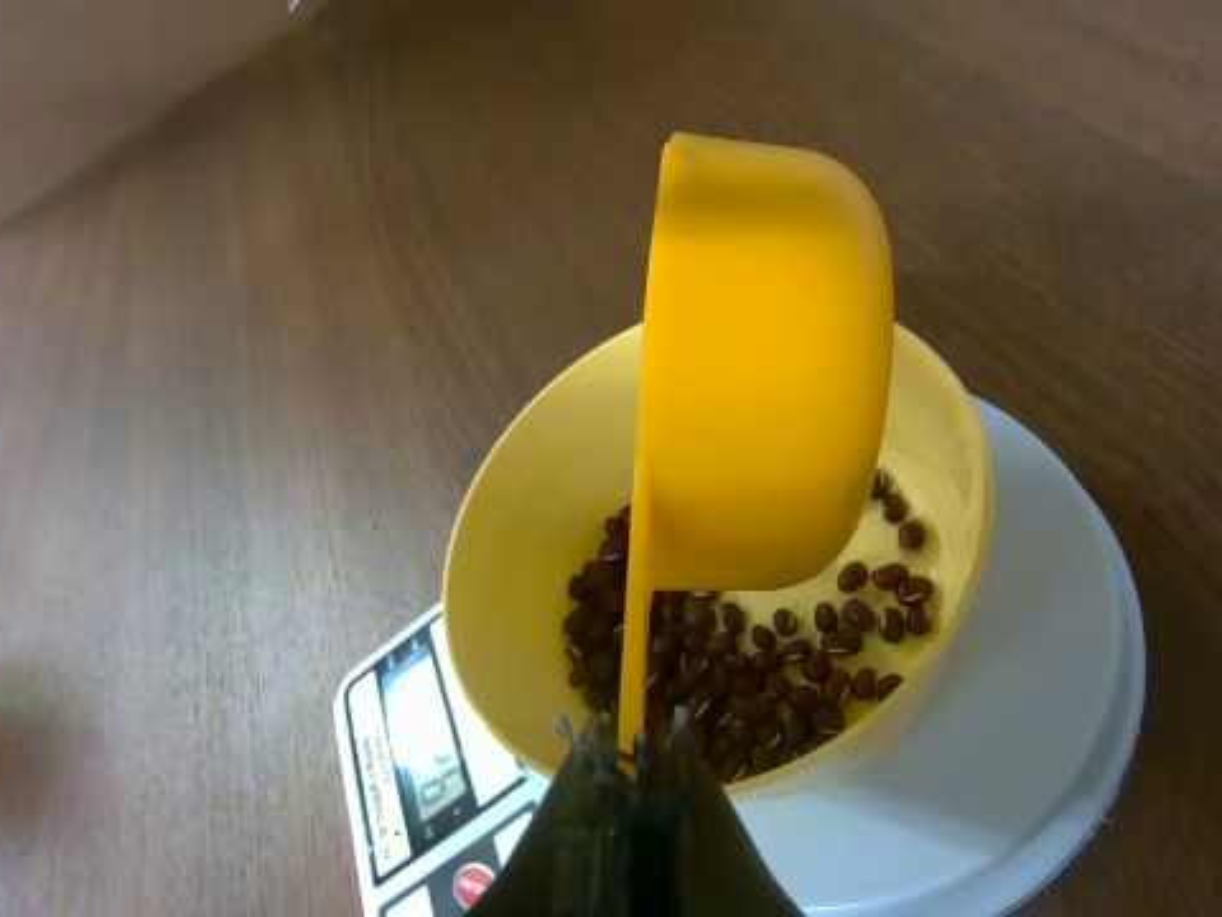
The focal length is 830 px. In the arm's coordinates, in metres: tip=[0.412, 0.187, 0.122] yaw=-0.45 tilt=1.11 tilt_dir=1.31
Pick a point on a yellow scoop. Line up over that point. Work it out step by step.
Yellow scoop: pixel (765, 380)
Spot straight below the gripper: (819, 899)
Error right in the image ~ 0.019 m, after correcting for the viewing angle (in raw pixels, the point is left of the landing spot)
Error up in the image ~ 0.045 m
Image right, in the arm's axes = (cos(yaw), sin(yaw)) = (cos(-0.45), sin(-0.45)) = (0.900, -0.435)
Image up, in the arm's axes = (-sin(yaw), cos(yaw)) = (0.435, 0.900)
Move = error right * image right + error up * image up = 0.019 * (0.900, -0.435) + 0.045 * (0.435, 0.900) = (0.037, 0.032) m
New position = tip + move = (0.412, 0.187) + (0.037, 0.032) = (0.449, 0.219) m
Distance to move = sqrt(0.037**2 + 0.032**2) = 0.049 m
Lined up to begin with (within 0.02 m)? 0.049 >= 0.02, so no
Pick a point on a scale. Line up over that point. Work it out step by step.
Scale: pixel (968, 813)
Spot straight below the gripper: (819, 899)
Error right in the image ~ 0.031 m
Error up in the image ~ 0.014 m
Image right, in the arm's axes = (cos(yaw), sin(yaw)) = (cos(-0.45), sin(-0.45)) = (0.900, -0.435)
Image up, in the arm's axes = (-sin(yaw), cos(yaw)) = (0.435, 0.900)
Move = error right * image right + error up * image up = 0.031 * (0.900, -0.435) + 0.014 * (0.435, 0.900) = (0.034, -0.001) m
New position = tip + move = (0.412, 0.187) + (0.034, -0.001) = (0.446, 0.186) m
Distance to move = sqrt(0.034**2 + (-0.001)**2) = 0.034 m
Lined up to begin with (within 0.02 m)? 0.034 >= 0.02, so no
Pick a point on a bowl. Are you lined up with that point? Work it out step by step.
Bowl: pixel (556, 475)
Spot straight below the gripper: (819, 899)
Error right in the image ~ -0.051 m
Error up in the image ~ 0.097 m
Image right, in the arm's axes = (cos(yaw), sin(yaw)) = (cos(-0.45), sin(-0.45)) = (0.900, -0.435)
Image up, in the arm's axes = (-sin(yaw), cos(yaw)) = (0.435, 0.900)
Move = error right * image right + error up * image up = -0.051 * (0.900, -0.435) + 0.097 * (0.435, 0.900) = (-0.004, 0.109) m
New position = tip + move = (0.412, 0.187) + (-0.004, 0.109) = (0.408, 0.296) m
Distance to move = sqrt((-0.004)**2 + 0.109**2) = 0.109 m
Lined up (within 0.02 m)? 0.109 >= 0.02, so no
